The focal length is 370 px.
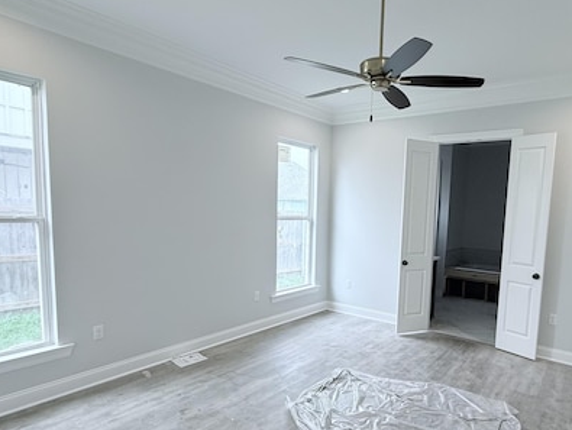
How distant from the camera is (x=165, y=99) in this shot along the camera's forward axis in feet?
12.1

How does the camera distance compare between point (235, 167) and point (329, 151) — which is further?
point (329, 151)

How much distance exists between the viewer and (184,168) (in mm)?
3832

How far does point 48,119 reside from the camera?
3.08 meters

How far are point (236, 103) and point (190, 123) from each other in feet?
2.06

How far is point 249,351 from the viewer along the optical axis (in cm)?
392

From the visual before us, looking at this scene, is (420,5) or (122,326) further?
(122,326)

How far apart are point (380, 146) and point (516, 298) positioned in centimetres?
254

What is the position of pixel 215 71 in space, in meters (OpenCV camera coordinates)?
(-0.63, -1.38, 3.96)

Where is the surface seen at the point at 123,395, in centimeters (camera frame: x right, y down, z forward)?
(-122, 143, 310)

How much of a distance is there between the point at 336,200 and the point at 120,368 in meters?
3.27

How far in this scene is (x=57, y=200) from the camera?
3114 millimetres

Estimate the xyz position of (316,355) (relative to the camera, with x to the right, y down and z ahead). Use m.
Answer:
(0.34, 1.45, 3.74)

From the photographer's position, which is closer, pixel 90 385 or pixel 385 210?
pixel 90 385

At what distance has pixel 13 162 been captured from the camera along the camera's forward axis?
9.98 feet

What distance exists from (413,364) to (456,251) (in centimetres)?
387

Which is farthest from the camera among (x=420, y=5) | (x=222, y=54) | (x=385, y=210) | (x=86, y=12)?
(x=385, y=210)

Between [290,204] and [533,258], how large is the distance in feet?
9.82

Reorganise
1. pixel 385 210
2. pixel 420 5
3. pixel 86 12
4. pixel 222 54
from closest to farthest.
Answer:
pixel 420 5 → pixel 86 12 → pixel 222 54 → pixel 385 210

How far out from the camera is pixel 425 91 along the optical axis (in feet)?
13.6

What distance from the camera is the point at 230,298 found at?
14.0ft

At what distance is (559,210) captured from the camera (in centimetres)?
335

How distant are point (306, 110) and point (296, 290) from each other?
92.8 inches
